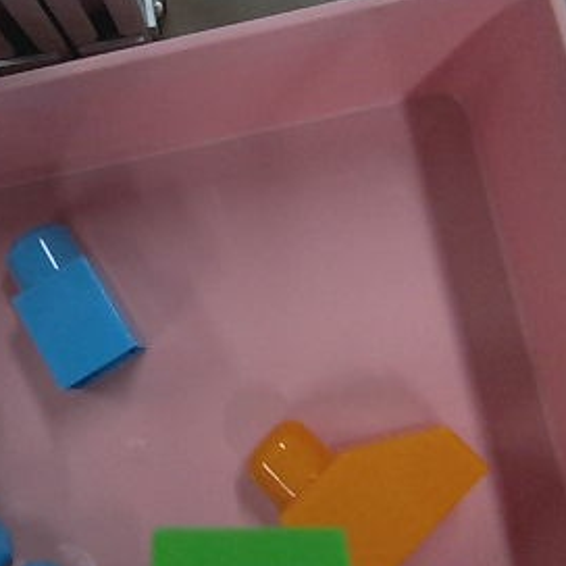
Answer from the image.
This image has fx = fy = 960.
Would you be wrong to say the orange sloped block @ [386, 490] is in neither the centre nor the right of the picture?
[1] yes
[2] no
=> 1
If the orange sloped block @ [386, 490] were in the middle of the frame, which direction, left or right, would the camera turn to put the small blue block @ [75, 323] there instead?
[1] left
[2] right
=> 1
Sorting by position in the frame with the highest in the image listed first, which of the orange sloped block @ [386, 490] or the small blue block @ [75, 323] comes first?
[1] the orange sloped block
[2] the small blue block
=> 2
Say the small blue block @ [75, 323] is blown leftward. Does it drift toward the edge or the middle of the image?
[1] the middle
[2] the edge
=> 2
